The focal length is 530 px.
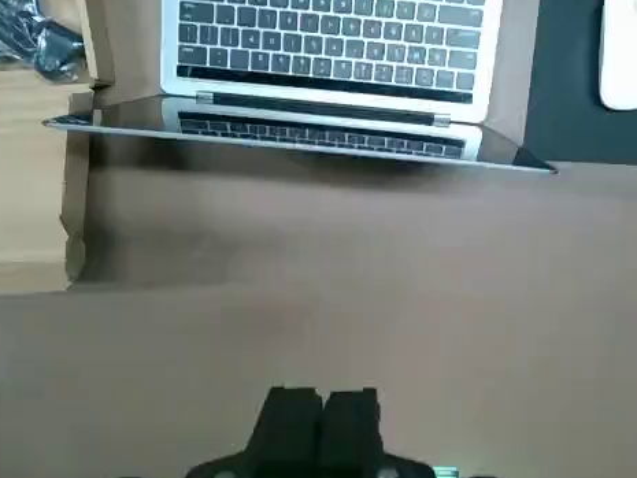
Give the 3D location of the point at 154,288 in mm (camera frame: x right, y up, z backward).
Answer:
(-167, -51, -552)

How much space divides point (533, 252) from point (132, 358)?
43.1 centimetres

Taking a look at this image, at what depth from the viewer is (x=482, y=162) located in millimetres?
306

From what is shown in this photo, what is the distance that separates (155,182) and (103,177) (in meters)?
0.051

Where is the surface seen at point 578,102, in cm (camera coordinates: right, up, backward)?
(24.7, 13.0, -48.8)

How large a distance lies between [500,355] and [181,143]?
0.389 m

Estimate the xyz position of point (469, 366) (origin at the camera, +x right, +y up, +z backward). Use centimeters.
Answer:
(16.0, -13.5, -54.9)

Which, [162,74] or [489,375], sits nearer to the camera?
[162,74]

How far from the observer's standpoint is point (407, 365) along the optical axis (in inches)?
21.76

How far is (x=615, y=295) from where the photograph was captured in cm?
52.3

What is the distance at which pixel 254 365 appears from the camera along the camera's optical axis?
22.16 inches

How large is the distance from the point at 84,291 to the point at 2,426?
0.190 m

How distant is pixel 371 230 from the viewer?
1.724ft

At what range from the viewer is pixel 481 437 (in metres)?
0.565

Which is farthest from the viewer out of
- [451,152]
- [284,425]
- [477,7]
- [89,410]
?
[89,410]

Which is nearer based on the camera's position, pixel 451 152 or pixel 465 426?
pixel 451 152

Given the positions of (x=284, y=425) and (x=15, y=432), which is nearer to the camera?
(x=284, y=425)

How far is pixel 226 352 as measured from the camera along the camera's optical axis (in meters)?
0.562

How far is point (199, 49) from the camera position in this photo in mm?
496

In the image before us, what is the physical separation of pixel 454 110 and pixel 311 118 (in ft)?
0.488

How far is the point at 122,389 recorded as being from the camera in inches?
22.76

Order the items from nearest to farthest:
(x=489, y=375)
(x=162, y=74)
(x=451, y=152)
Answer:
1. (x=451, y=152)
2. (x=162, y=74)
3. (x=489, y=375)

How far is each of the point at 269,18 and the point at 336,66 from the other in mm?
73
